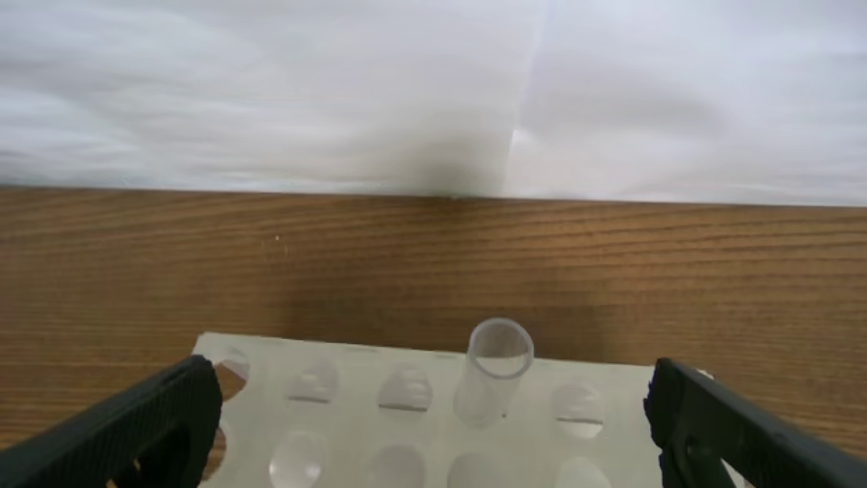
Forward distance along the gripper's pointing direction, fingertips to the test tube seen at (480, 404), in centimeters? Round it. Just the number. 3
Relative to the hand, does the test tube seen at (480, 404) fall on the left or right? right
